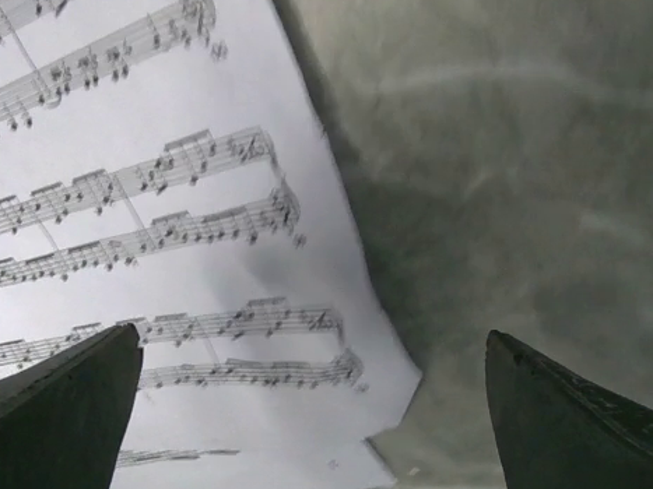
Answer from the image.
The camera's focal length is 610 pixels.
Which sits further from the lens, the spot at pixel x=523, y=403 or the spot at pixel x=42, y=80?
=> the spot at pixel x=42, y=80
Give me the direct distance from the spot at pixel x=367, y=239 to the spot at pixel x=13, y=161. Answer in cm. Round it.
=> around 12 cm
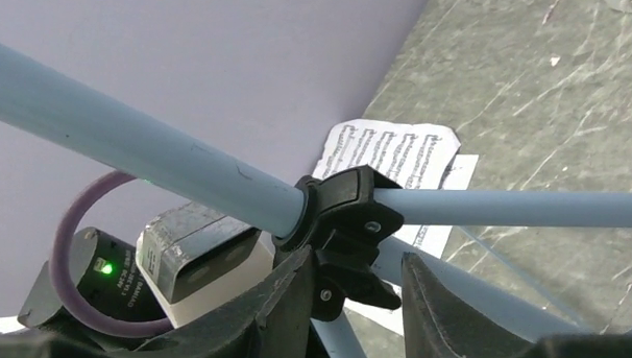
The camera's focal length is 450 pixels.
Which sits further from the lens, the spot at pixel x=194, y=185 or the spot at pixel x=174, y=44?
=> the spot at pixel x=174, y=44
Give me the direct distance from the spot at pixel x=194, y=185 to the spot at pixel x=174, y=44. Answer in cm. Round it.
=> around 56 cm
